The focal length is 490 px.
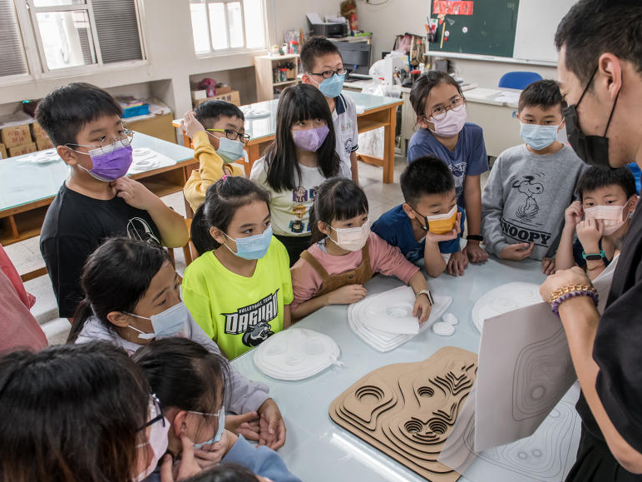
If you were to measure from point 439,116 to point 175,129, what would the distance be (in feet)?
14.9

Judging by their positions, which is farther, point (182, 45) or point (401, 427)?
point (182, 45)

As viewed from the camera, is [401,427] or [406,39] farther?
[406,39]

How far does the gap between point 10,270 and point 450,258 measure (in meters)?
1.45

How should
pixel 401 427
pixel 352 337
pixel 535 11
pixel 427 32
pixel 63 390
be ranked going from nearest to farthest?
1. pixel 63 390
2. pixel 401 427
3. pixel 352 337
4. pixel 535 11
5. pixel 427 32

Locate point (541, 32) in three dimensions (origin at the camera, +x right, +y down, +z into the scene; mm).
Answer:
(2367, -2226, 5182)

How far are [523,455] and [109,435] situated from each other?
2.72ft

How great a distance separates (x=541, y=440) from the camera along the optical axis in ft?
3.50

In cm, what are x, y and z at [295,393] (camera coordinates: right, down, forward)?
(-6, 38, 122)

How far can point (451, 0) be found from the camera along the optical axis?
5810 millimetres

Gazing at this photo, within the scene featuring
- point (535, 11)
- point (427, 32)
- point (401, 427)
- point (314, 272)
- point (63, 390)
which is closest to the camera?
point (63, 390)

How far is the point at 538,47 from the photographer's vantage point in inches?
207

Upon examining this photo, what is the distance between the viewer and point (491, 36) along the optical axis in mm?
5586

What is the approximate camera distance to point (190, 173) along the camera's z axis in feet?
10.5

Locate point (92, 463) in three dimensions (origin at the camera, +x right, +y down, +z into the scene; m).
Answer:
(-0.30, 0.29, 0.66)

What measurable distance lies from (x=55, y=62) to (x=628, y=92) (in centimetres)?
558

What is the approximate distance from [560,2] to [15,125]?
549cm

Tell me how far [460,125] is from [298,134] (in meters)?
0.68

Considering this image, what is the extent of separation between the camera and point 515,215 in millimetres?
1938

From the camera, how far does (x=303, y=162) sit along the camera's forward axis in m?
2.13

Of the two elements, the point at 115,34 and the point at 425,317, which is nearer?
the point at 425,317

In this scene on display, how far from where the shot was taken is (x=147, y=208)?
65.8 inches

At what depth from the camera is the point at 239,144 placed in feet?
7.72
